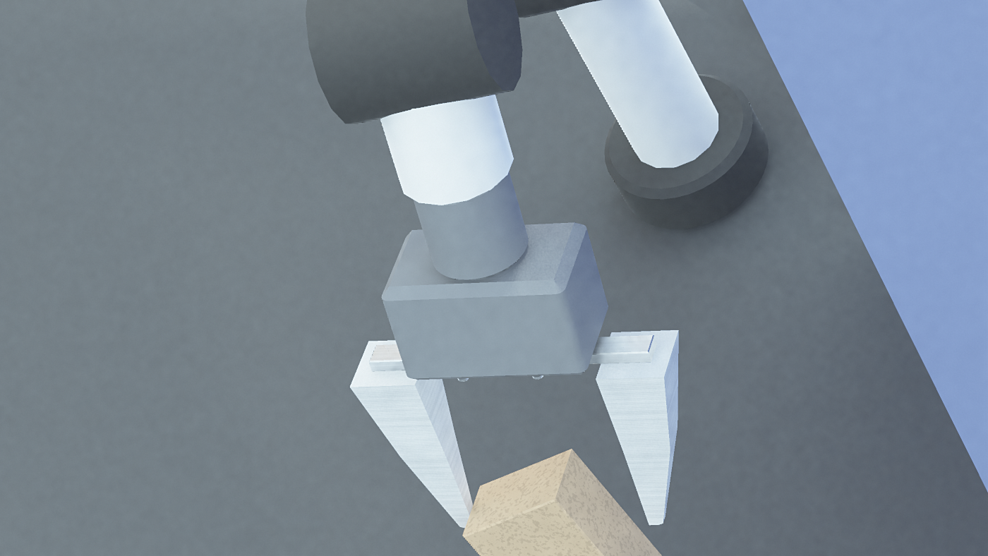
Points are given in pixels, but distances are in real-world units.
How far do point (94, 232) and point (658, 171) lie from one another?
369 mm

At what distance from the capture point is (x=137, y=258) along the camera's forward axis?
2.070 metres

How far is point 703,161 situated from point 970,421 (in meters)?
0.526

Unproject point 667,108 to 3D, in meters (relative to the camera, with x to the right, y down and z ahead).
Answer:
(0.090, -0.088, 1.876)

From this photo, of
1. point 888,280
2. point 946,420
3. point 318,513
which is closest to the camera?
point 888,280

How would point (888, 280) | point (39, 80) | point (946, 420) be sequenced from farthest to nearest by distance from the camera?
point (39, 80) > point (946, 420) > point (888, 280)

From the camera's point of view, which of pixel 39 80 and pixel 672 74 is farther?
pixel 39 80

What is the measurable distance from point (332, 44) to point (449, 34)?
1.93 inches

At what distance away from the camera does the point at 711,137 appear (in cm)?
191.0

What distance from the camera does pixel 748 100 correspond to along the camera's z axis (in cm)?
192.4

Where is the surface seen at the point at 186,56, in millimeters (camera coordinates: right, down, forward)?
(-183, -132, 2154)

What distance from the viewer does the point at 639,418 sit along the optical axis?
1559 mm

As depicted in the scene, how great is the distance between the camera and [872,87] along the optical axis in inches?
49.23

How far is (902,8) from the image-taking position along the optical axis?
4.019 ft

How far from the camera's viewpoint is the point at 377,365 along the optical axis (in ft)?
5.194

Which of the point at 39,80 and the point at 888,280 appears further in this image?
the point at 39,80

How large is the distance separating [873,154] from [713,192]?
630mm

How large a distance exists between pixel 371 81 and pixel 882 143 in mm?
259

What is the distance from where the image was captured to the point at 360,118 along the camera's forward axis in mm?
1470

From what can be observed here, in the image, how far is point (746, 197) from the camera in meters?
1.920

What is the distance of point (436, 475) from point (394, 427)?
3.5cm

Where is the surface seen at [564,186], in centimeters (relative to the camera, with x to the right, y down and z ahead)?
(3.8, -5.0, 198.0)

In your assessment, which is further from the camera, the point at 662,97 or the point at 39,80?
the point at 39,80
